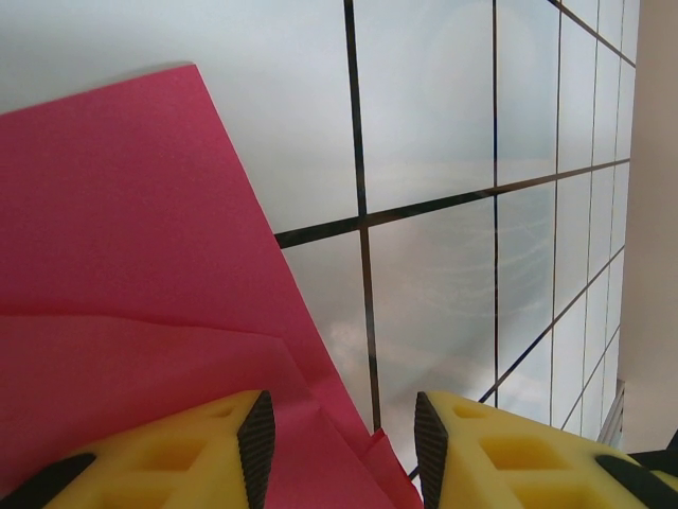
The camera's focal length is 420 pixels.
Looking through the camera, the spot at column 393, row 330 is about 0.14 meters away.
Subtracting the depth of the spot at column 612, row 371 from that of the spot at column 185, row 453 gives -0.43 meters.
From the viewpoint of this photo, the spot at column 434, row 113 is 0.15 meters away.
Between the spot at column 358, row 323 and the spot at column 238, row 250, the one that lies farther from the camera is the spot at column 358, row 323.
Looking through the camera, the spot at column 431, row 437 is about 0.08 meters away.
